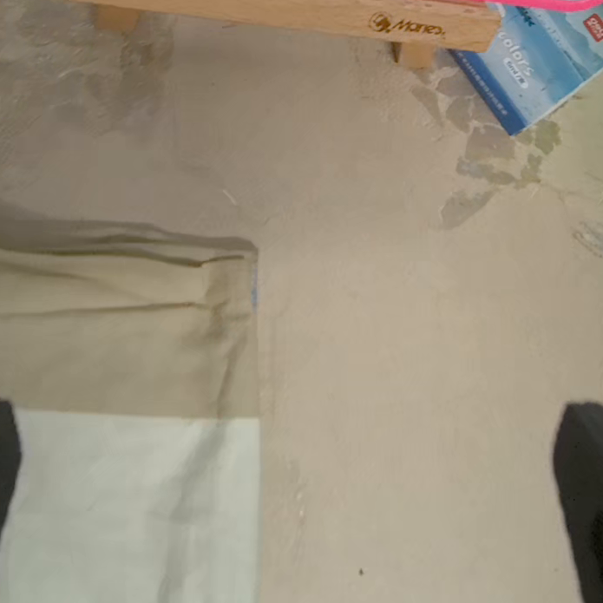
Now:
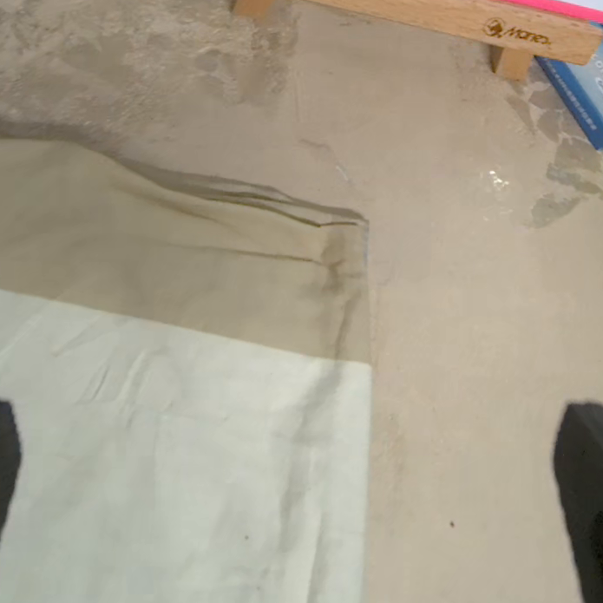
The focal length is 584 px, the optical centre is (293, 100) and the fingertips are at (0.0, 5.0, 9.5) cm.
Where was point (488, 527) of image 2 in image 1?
[401, 568]
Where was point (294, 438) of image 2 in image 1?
[172, 515]
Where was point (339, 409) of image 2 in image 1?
[223, 476]
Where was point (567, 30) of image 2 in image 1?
[461, 18]
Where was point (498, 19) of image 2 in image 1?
[383, 13]
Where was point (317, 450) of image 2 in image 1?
[197, 527]
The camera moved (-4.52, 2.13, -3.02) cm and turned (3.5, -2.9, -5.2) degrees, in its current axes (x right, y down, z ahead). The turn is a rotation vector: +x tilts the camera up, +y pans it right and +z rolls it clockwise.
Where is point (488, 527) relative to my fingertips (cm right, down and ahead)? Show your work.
Match in image 1: (401, 568)
Lens distortion: small
Corrected for the turn = (401, 568) rotated by (-3.5, 2.9, 5.2) degrees = (391, 644)
Parallax in y = 644 - 527 = 117 px
Pixels from centre = 644 - 100 = 544 px
Depth = (focal length * move down - pixels from centre * move ahead) / parallax = (584 * 2.13 - 544 * (-3.02)) / 117 = (1243.92 - (-1642.88)) / 117 = 2886.8 / 117 = 24.7 cm
Right of the camera ~ 8.2 cm
Down from the camera ~ 17.0 cm
From the fingertips = (right, down, depth) - fingertips = (8.2, 17.0, 24.7) - (0.0, 5.0, 9.5) = (8.2, 12.0, 15.2) cm
Would the fingertips close on that exact spot? no
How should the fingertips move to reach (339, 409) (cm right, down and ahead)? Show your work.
Match in image 1: (223, 476)
Lens distortion: small
Corrected for the turn = (223, 476) rotated by (-3.5, 2.9, 5.2) degrees = (214, 519)
Parallax in x = 214 - 339 = -125 px
Pixels from centre = 214 - 293 = -79 px
Depth = (focal length * move right - pixels from centre * move ahead) / parallax = (584 * (-4.52) - (-79) * (-3.02)) / (-125) = (-2639.68 - 238.58) / (-125) = -2878.26 / (-125) = 23.0 cm
Right of the camera ~ 1.8 cm
Down from the camera ~ 11.4 cm
From the fingertips = (right, down, depth) - fingertips = (1.8, 11.4, 23.0) - (0.0, 5.0, 9.5) = (1.8, 6.4, 13.5) cm
Would the fingertips close on that exact spot? no
